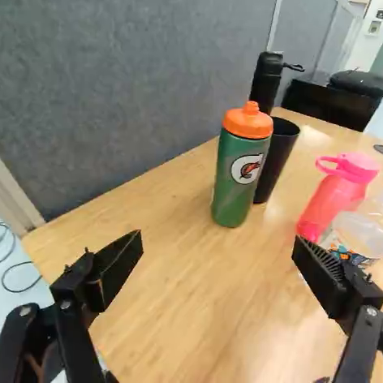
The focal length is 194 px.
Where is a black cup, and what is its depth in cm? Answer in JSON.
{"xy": [276, 156], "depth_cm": 35.1}
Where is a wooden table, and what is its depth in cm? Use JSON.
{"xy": [169, 276], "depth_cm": 29.7}
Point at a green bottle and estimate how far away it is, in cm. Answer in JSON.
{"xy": [235, 174], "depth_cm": 29.3}
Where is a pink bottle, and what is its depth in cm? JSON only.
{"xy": [337, 193], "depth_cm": 29.7}
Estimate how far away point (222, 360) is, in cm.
23.0
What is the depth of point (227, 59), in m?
0.569
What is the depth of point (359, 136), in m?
0.778
